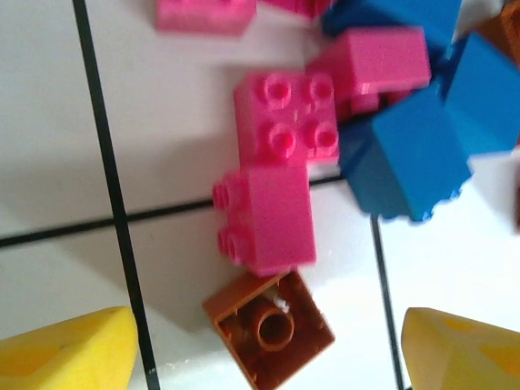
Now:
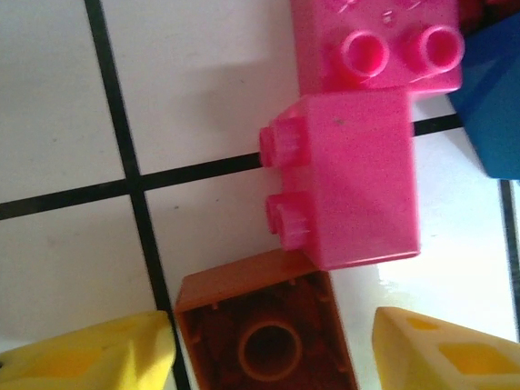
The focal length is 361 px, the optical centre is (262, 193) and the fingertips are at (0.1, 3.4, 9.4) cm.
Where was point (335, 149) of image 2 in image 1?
[265, 201]
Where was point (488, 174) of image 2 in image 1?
[363, 210]
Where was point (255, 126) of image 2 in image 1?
[209, 180]
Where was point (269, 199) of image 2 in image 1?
[221, 232]
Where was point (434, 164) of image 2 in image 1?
[328, 204]
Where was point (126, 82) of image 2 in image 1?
[117, 148]
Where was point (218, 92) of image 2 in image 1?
[183, 156]
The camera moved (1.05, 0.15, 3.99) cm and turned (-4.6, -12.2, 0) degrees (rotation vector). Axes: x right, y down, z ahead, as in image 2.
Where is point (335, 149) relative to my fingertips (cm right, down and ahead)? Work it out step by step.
In image 1: (265, 201)
Lens distortion: small
Without the rotation = (265, 201) rotated by (4.6, 12.2, 0) degrees = (343, 172)
Shift in y = 172 − 149 = 23 px
Pixels from centre = 172 − 193 = -21 px
Depth = (focal length × move down − pixels from centre × move ahead) / shift = (361 × 0.15 − (-21) × 3.99) / 23 = (54.15 − (-83.79)) / 23 = 137.94 / 23 = 6.0 cm
Right of the camera = (x − centre x) × depth / focal length = (335 − 262) × 6.0 / 361 = 1.2 cm
Down from the camera = (y − centre y) × depth / focal length = (149 − 193) × 6.0 / 361 = -0.7 cm
Offset = (right, down, depth) − fingertips = (1.2, -0.7, 6.0) − (0.1, 3.4, 9.4) = (1.1, -4.1, -3.4) cm
Would the fingertips close on that exact spot? no
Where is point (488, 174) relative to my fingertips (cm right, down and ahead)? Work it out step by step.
In image 1: (363, 210)
Lens distortion: small
Without the rotation = (363, 210) rotated by (4.6, 12.2, 0) degrees = (453, 181)
Shift in x = 453 − 488 = -35 px
Pixels from centre = 453 − 262 = 191 px
Depth = (focal length × move right − pixels from centre × move ahead) / shift = (361 × 1.05 − 191 × 3.99) / (-35) = (379.05 − 762.09) / (-35) = -383.04 / (-35) = 10.9 cm
Right of the camera = (x − centre x) × depth / focal length = (488 − 262) × 10.9 / 361 = 6.8 cm
Down from the camera = (y − centre y) × depth / focal length = (174 − 193) × 10.9 / 361 = -0.6 cm
Offset = (right, down, depth) − fingertips = (6.8, -0.6, 10.9) − (0.1, 3.4, 9.4) = (6.7, -4.0, 1.5) cm
Would the fingertips close on that exact spot? no
